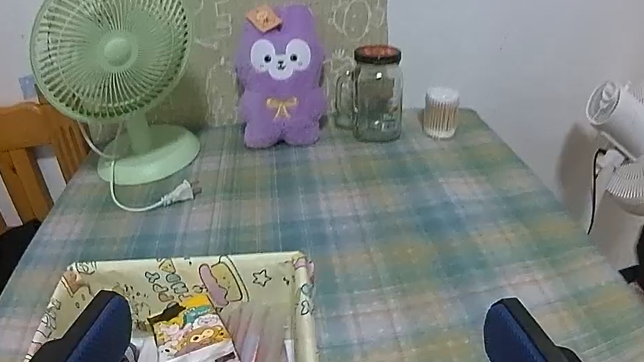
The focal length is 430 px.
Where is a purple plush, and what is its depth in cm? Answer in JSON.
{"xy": [281, 87], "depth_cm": 62.8}
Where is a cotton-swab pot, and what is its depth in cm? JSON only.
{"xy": [441, 111], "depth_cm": 64.7}
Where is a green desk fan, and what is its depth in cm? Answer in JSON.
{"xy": [114, 56], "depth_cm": 46.1}
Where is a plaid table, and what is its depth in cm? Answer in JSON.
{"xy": [405, 243], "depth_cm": 46.1}
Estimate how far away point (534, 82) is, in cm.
76.3
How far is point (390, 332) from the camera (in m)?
0.358
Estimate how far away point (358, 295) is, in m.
0.400
